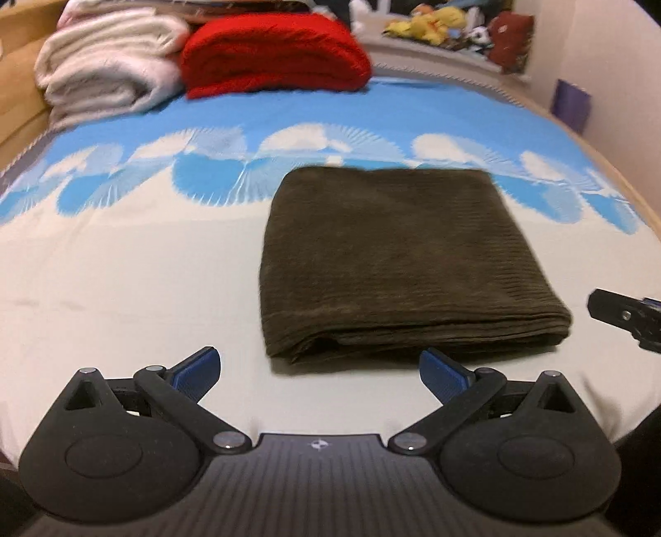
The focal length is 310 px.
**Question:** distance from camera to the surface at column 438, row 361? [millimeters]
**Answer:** 119 mm

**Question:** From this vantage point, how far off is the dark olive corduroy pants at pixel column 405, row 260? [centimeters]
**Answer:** 28.0 cm

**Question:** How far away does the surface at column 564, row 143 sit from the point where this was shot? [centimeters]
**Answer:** 77.0 cm

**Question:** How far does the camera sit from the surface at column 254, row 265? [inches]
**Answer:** 13.5 in

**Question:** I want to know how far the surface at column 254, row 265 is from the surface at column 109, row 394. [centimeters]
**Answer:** 28.0 cm

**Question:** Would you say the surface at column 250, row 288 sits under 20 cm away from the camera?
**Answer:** no

